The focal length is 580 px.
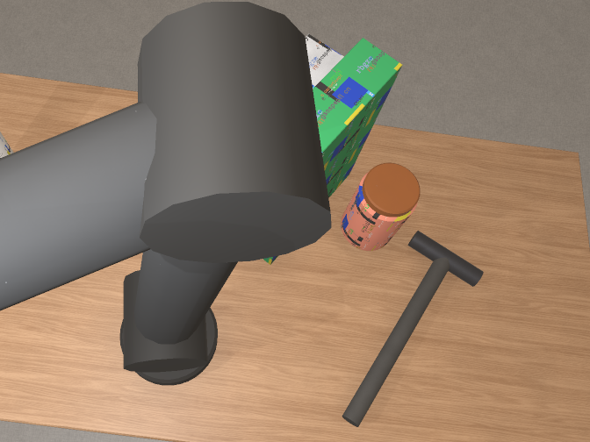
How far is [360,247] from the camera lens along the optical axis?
86.0cm

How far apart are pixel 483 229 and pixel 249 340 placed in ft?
1.316

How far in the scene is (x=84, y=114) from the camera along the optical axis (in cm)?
89.7

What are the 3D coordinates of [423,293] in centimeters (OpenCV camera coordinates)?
(18.2, 10.3, 83.2)

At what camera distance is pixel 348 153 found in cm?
77.0

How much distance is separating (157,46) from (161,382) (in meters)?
0.539

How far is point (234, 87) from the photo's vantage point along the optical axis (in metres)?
0.270

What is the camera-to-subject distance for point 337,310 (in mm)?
831

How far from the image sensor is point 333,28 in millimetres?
2089

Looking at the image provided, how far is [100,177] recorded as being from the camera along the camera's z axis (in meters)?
0.270

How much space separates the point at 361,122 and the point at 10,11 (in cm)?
175.0

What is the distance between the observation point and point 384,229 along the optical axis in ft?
2.580

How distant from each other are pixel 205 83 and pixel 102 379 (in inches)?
23.38

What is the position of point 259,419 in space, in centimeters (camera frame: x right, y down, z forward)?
(-4.7, 26.2, 76.0)

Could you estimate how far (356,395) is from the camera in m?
0.770

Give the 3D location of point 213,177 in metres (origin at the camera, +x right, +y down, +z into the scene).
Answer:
(-0.035, -0.019, 0.251)

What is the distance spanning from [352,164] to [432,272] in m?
0.195

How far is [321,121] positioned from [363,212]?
190mm
